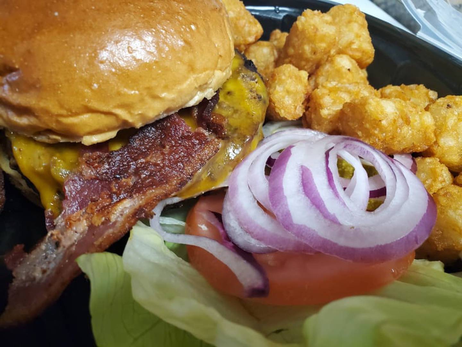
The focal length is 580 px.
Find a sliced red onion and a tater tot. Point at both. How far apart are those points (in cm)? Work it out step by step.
Sliced red onion: at (346, 209), depth ≈ 17.4 cm
Tater tot: at (388, 124), depth ≈ 20.8 cm
Gap across the image ≈ 3.6 cm
Depth gap = 20.8 − 17.4 = 3.4 cm
Straight-line distance = √(gap across the image² + depth gap²) = √(3.6² + 3.4²) = 5.0 cm
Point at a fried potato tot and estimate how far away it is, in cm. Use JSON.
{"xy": [328, 38], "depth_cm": 23.8}
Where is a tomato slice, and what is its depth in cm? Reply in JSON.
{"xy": [289, 268], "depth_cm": 17.4}
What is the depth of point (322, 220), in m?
0.170
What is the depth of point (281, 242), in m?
0.174
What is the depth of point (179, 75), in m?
0.175
